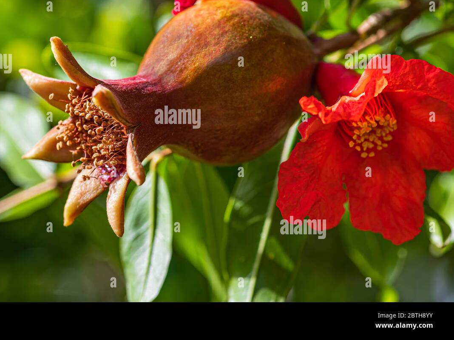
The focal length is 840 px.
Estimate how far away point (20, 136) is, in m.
0.279
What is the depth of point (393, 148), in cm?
18.8
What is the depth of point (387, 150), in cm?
18.7
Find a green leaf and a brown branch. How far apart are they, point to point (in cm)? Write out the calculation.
Green leaf: at (260, 233), depth ≈ 20.8 cm
Brown branch: at (371, 29), depth ≈ 21.3 cm
Offset in the image plane ≈ 5.9 cm
Depth offset = 21.3 − 20.8 = 0.5 cm
Total distance = √(offset in the image plane² + depth offset²) = √(5.9² + 0.5²) = 5.9 cm
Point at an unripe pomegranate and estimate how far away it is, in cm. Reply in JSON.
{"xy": [187, 77], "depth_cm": 17.3}
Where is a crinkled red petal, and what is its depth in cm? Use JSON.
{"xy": [315, 176], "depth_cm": 17.8}
